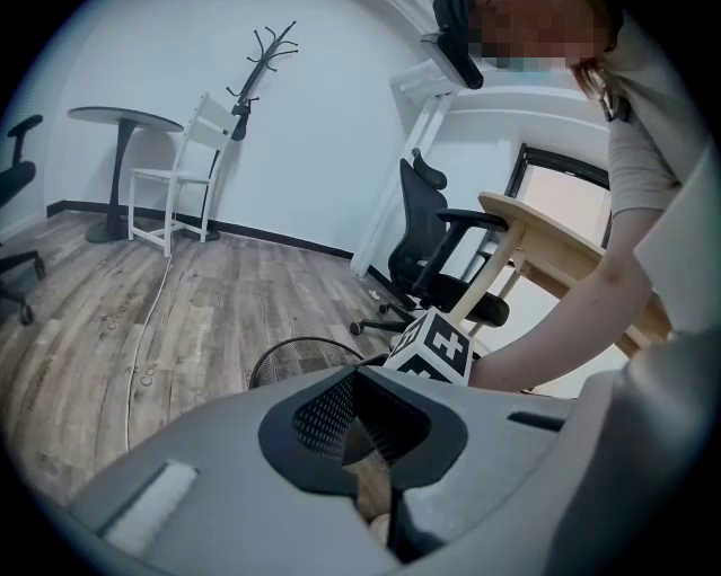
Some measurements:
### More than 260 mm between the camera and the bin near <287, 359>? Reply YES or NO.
YES.

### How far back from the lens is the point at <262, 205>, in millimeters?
About 1265 mm.

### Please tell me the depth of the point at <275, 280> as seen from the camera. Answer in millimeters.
About 958 mm.

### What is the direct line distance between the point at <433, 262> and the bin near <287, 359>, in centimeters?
About 62.3 cm.

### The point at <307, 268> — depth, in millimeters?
About 1299 mm.

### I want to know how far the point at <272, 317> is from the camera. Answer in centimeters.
About 69.2 cm.

